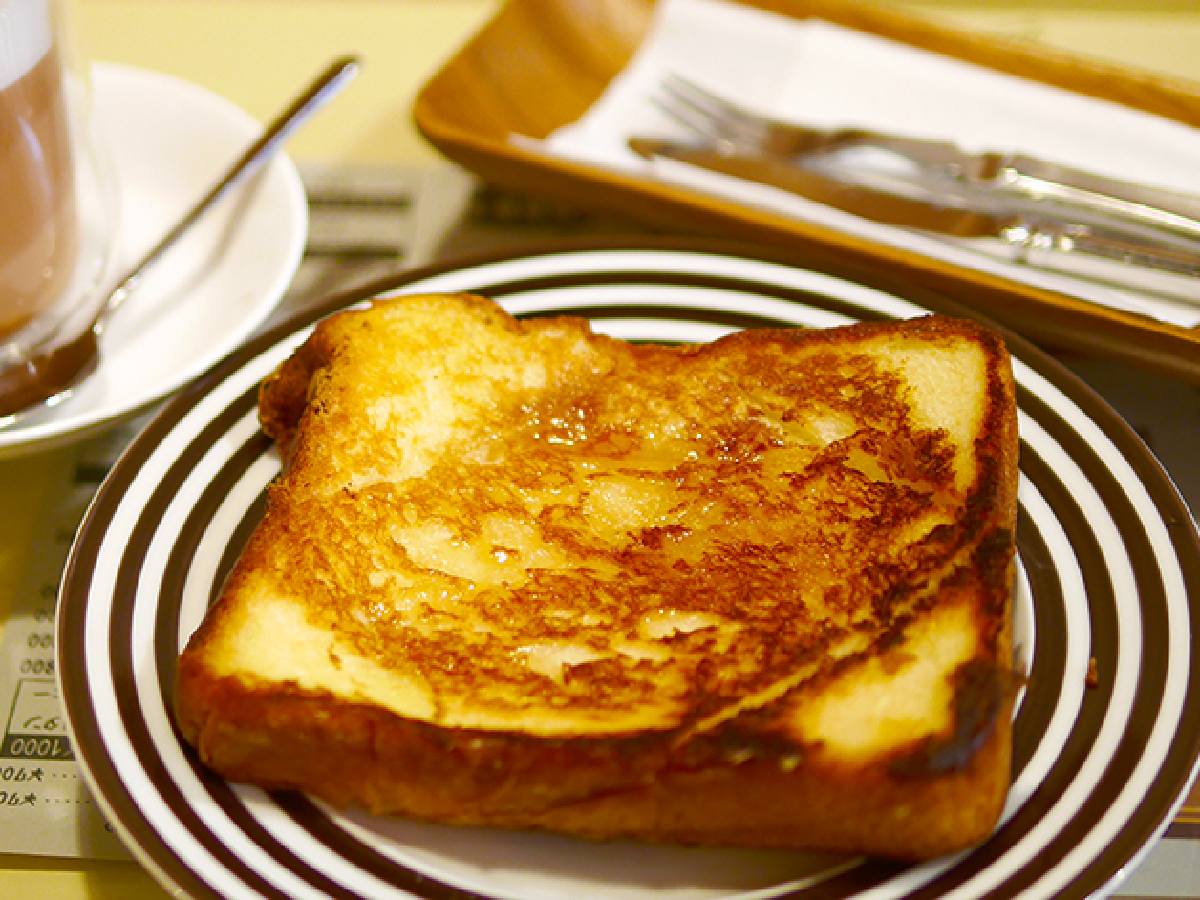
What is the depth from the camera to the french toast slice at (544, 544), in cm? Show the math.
Edges: (188, 644), (1017, 691)
Actual size across the view ≈ 14.2 cm
Apparent size = √((1017 − 188)² + (691 − 644)²) = 830 px
Focal length ≈ 2450 px
Depth = focal length × actual size / apparent size = 2450 × 14.2 / 830 = 41.9 cm
